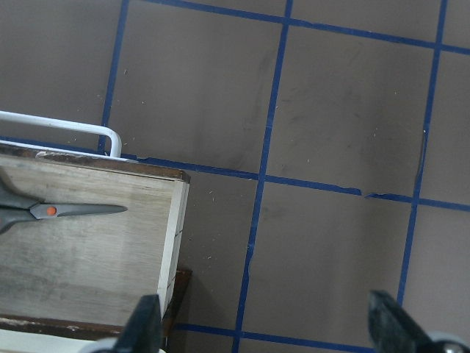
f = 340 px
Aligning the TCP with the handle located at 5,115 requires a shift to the left.
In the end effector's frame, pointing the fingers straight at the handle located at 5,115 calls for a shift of 26 centimeters left and 10 centimeters up.
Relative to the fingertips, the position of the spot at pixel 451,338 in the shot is lower.
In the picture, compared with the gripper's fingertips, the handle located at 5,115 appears higher.
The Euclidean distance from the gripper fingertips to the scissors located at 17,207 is 34 centimeters.
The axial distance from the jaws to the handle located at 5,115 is 20 centimeters.
